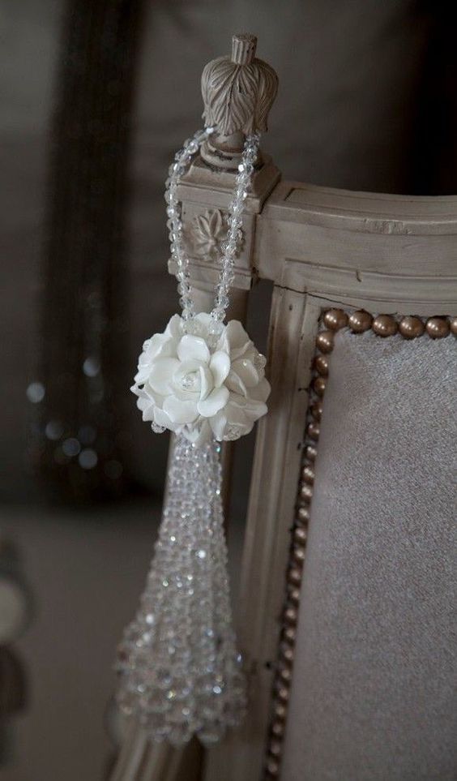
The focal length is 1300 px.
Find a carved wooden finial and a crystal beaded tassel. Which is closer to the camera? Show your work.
Carved wooden finial: at (236, 100), depth ≈ 55.3 cm
Crystal beaded tassel: at (185, 614), depth ≈ 68.1 cm
Comparison: 55.3 < 68.1
Answer: carved wooden finial
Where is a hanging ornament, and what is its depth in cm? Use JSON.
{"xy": [190, 533], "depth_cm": 65.0}
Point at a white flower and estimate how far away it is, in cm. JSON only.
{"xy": [201, 381], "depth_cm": 56.5}
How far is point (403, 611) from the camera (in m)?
0.637
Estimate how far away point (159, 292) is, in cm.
89.3
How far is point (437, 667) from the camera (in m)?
0.647
